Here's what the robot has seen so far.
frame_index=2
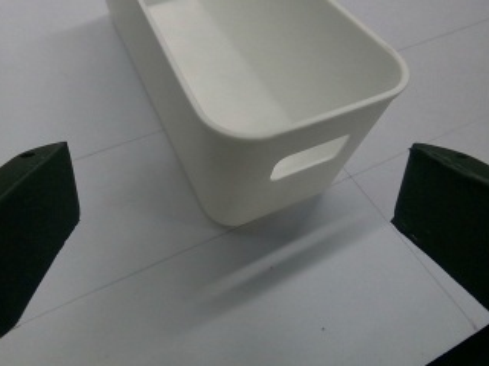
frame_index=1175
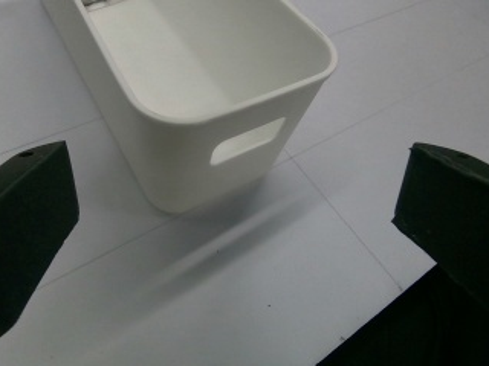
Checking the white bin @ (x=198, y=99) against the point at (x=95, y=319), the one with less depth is the point at (x=95, y=319).
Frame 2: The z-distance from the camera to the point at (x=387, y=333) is 18.1cm.
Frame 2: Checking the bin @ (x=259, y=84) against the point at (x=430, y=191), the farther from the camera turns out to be the bin @ (x=259, y=84).
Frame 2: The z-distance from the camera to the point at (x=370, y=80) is 17.0cm.
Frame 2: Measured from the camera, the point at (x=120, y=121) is 24.1cm away.
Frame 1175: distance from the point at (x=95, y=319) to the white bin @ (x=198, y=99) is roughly 16.2cm
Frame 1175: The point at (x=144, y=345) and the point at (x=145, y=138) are 10.5cm apart.
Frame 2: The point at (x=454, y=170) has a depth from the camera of 7.6cm.
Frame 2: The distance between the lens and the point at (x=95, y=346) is 16.1cm.
